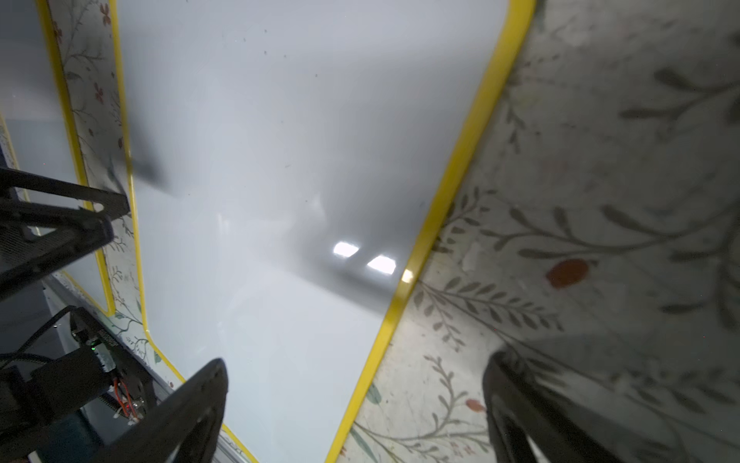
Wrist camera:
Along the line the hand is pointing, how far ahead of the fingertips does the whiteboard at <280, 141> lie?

58mm

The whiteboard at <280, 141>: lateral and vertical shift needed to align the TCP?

Left: 36mm / up: 68mm

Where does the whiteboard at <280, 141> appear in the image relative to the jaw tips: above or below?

Above

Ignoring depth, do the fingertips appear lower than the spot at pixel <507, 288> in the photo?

Yes

